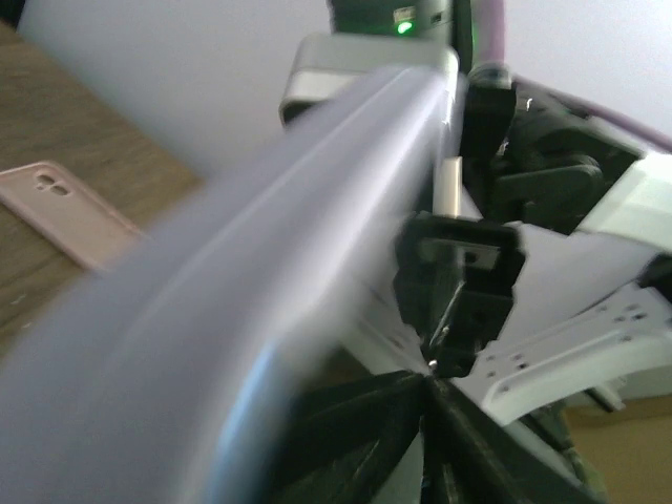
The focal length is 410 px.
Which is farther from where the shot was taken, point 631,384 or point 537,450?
point 631,384

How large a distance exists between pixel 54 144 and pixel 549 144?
0.515m

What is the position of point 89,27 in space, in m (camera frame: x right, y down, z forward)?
(-0.383, -0.349, 0.622)

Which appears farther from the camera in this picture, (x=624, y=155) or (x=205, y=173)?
(x=205, y=173)

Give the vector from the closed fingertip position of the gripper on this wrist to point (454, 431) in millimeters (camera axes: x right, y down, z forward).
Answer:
(19, -4, -24)

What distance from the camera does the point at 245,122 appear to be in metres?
0.646

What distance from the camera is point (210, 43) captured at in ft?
1.977

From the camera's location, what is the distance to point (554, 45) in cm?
52.5

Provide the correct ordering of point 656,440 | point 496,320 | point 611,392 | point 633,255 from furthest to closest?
point 656,440 > point 611,392 > point 633,255 > point 496,320

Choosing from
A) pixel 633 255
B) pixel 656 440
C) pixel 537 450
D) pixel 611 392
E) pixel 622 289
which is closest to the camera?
pixel 622 289

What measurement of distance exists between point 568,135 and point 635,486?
347.4 centimetres

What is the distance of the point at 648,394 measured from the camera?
2.941 metres

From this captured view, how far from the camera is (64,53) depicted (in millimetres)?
645

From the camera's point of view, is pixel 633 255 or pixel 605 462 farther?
pixel 605 462

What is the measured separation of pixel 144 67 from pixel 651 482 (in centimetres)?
354.3

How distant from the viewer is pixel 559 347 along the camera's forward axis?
368 millimetres

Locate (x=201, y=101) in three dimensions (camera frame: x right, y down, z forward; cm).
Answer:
(-21.9, -24.2, 64.2)

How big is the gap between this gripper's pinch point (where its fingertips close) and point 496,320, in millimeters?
100

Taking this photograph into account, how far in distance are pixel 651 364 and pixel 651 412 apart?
3400 millimetres

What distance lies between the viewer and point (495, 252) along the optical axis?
5.90 inches

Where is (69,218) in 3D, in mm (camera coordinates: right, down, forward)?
(-275, -37, 414)

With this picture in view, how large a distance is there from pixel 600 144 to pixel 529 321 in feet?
1.931

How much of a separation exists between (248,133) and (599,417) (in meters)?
3.545

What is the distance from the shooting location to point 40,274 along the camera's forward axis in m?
0.362

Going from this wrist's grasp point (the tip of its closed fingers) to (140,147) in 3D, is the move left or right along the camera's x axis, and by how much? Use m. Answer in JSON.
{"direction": "left", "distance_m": 0.279}

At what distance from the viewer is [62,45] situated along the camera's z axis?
0.641m

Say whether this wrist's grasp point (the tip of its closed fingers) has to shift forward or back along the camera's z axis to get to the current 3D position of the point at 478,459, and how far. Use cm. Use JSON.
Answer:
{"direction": "back", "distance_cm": 3.5}
